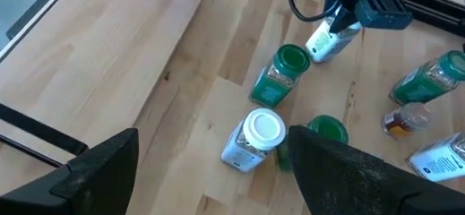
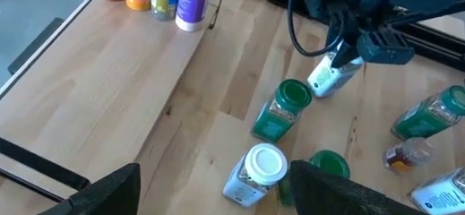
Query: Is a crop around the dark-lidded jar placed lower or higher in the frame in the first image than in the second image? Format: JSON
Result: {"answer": "higher"}
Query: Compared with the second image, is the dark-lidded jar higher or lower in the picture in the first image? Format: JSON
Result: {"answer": "higher"}
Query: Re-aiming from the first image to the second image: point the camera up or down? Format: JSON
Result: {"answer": "up"}
